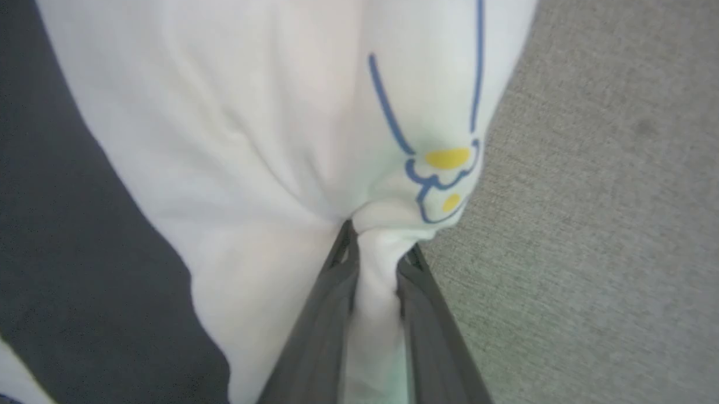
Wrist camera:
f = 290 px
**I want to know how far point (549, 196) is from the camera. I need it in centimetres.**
8.9 centimetres.

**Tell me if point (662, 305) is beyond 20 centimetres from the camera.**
No.

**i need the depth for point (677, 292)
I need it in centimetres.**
8.6 centimetres.

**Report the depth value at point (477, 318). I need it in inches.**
3.6 inches.

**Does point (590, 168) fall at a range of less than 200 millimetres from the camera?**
Yes.

